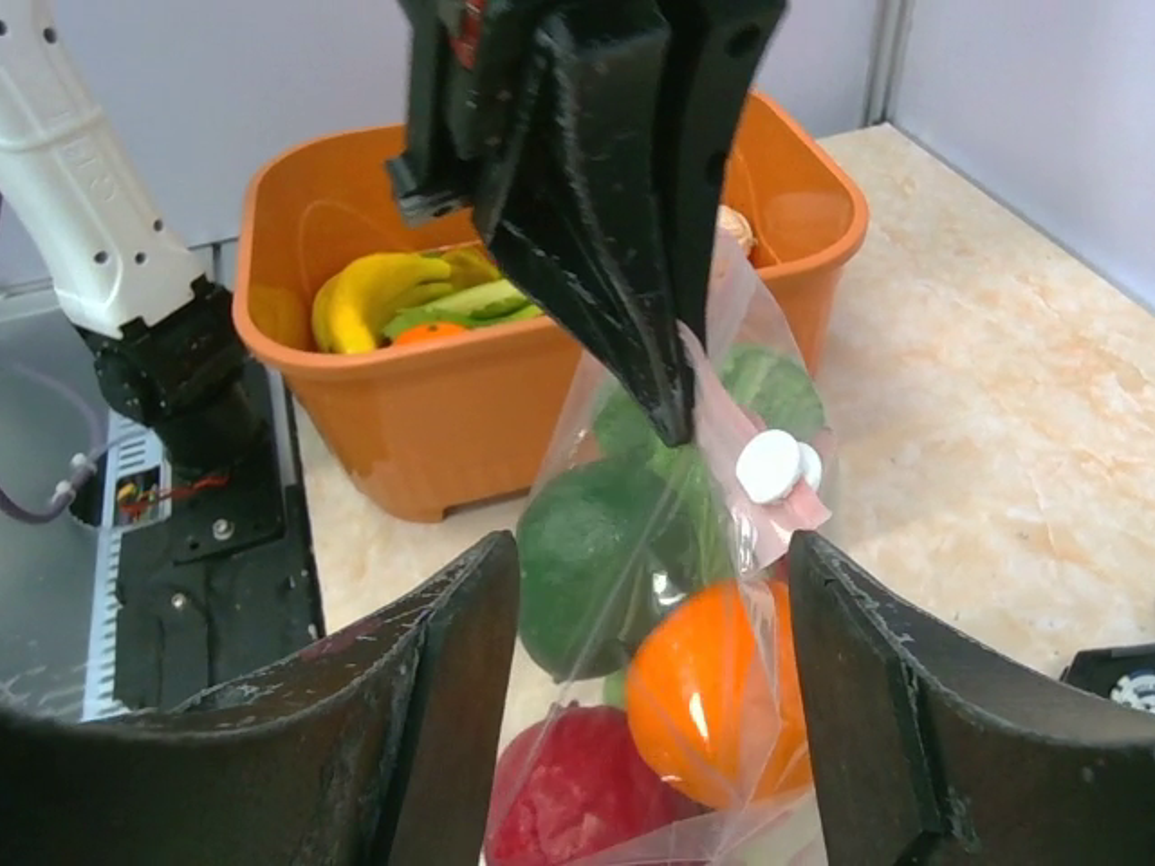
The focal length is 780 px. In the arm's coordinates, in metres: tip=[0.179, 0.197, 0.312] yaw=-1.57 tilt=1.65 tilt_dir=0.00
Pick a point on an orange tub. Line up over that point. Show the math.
Orange tub: pixel (434, 414)
Spot straight below the gripper: below the image
Offset right in the image ≈ -0.133 m
Offset up in the image ≈ 0.233 m
Image right, in the arm's axes = (cos(yaw), sin(yaw)) = (cos(-1.57), sin(-1.57)) = (0.001, -1.000)
Image up, in the arm's axes = (-sin(yaw), cos(yaw)) = (1.000, 0.001)
Move = offset right × image right + offset up × image up = -0.133 × (0.001, -1.000) + 0.233 × (1.000, 0.001) = (0.233, 0.133) m
New position = tip + move = (0.179, 0.197) + (0.233, 0.133) = (0.412, 0.330) m
Distance to move = √(0.233² + 0.133²) = 0.268 m
Lined up to begin with (within 0.02 m)? 0.268 ≥ 0.02, so no
